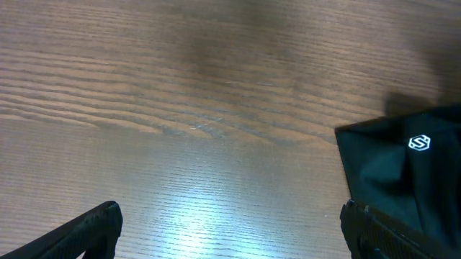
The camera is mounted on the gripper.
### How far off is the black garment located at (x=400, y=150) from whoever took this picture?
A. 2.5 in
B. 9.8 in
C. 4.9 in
B.

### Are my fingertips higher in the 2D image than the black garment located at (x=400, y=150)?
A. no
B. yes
A.

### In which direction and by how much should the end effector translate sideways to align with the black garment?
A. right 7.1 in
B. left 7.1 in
A.

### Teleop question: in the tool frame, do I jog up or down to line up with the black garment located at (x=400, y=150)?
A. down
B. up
A.

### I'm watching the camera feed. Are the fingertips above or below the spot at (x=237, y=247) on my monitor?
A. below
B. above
B.

